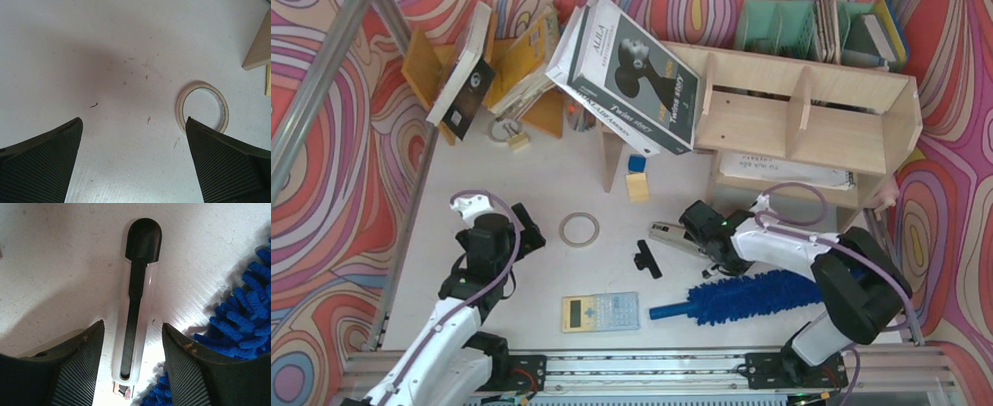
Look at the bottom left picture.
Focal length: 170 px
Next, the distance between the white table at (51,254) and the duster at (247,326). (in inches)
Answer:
6.8 inches.
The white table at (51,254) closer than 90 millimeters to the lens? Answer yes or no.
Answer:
No.
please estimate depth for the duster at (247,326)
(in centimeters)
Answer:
12.6 centimeters.
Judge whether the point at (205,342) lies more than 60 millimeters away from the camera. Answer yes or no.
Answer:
Yes.
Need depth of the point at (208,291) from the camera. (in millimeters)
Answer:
147 millimeters.
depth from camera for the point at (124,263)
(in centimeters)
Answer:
14.0 centimeters.
